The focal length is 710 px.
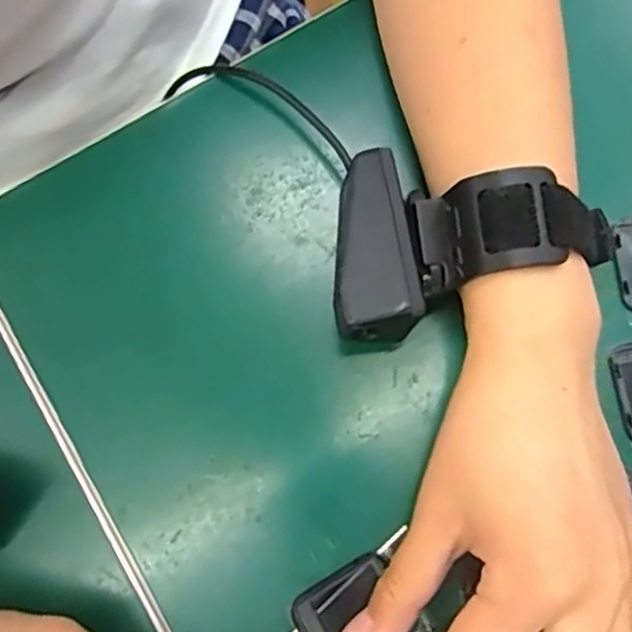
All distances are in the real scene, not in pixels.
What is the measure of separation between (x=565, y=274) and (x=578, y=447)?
0.191ft

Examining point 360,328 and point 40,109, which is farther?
point 40,109

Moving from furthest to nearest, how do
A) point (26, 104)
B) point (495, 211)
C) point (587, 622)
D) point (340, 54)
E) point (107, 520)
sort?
1. point (26, 104)
2. point (340, 54)
3. point (107, 520)
4. point (495, 211)
5. point (587, 622)

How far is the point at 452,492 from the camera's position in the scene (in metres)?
0.233

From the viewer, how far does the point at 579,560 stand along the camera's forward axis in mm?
205

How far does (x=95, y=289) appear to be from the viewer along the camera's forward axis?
49.9cm

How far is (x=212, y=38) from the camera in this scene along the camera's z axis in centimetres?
44.8

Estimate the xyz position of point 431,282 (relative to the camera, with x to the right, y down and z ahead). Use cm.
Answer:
(4.2, -1.2, 25.6)

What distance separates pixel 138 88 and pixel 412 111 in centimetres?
20.0

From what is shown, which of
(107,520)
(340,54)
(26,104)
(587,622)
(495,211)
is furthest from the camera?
(26,104)

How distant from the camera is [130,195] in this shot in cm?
51.0

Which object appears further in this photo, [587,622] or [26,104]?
[26,104]

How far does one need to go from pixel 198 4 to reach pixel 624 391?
0.326m

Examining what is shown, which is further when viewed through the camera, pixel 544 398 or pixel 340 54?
pixel 340 54

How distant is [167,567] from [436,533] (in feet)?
0.349

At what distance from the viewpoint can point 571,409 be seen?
230 millimetres

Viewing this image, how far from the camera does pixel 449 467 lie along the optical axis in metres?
0.235

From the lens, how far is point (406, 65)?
27.8 cm

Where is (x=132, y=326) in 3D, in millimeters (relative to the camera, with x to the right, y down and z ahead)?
(-129, 7, 505)

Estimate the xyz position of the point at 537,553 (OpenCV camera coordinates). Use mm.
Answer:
(66, 70, 206)

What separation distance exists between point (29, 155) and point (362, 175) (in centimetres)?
22.7

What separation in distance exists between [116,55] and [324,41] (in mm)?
146

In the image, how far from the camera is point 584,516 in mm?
212
